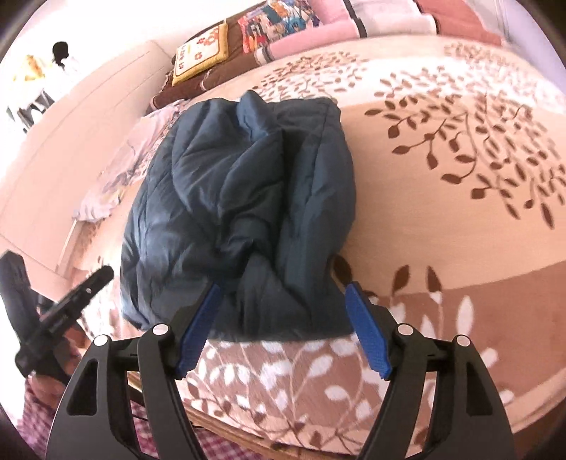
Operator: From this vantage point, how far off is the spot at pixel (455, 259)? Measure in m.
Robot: The camera is 0.163 metres from the spot at pixel (455, 259).
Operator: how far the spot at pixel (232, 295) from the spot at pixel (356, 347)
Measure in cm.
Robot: I'd say 11.8 centimetres.
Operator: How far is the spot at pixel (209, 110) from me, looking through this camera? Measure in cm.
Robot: That's 20.9 centimetres.
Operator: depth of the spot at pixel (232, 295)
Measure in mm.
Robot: I'd estimate 165 millimetres.
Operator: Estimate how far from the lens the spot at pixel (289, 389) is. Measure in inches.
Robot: The depth is 6.9 inches.
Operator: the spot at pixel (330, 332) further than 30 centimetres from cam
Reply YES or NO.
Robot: NO
